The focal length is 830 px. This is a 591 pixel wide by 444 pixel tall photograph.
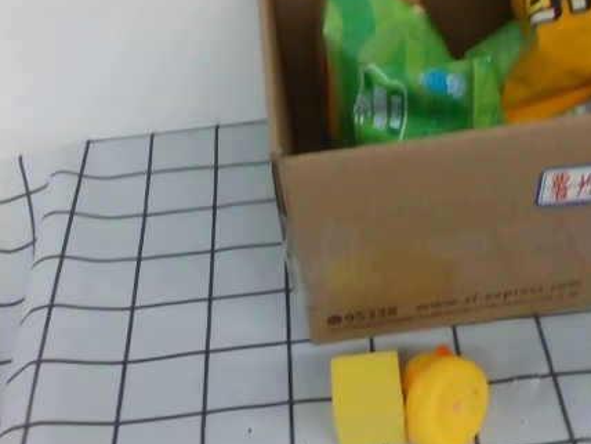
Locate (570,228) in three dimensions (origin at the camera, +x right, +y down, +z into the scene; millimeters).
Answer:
(141, 4, 422)

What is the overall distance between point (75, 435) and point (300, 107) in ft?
0.856

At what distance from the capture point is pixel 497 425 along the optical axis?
0.440 metres

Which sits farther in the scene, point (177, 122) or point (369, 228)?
point (177, 122)

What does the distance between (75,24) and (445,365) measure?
34.1cm

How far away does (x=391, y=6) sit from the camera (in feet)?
1.490

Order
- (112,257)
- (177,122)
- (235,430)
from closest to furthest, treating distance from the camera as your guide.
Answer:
1. (235,430)
2. (112,257)
3. (177,122)

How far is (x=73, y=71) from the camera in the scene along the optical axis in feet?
1.967

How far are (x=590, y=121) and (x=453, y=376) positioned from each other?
0.142 m

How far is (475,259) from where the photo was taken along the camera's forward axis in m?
0.434

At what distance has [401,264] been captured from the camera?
432mm

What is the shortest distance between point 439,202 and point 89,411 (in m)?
0.233

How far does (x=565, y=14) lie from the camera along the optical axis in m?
0.408

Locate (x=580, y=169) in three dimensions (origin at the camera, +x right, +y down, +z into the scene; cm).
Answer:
(13.5, -2.5, 39.0)

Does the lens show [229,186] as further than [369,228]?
Yes

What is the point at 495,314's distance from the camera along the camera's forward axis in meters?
0.478

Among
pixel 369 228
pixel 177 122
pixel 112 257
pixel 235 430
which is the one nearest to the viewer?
pixel 369 228

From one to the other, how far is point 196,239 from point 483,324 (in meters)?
0.199

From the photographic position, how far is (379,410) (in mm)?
417

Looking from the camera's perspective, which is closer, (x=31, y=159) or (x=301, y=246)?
(x=301, y=246)

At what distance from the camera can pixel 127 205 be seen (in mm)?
594

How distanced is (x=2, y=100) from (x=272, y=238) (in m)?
0.226

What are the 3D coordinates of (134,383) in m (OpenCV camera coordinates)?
(-0.093, 0.093, 0.489)
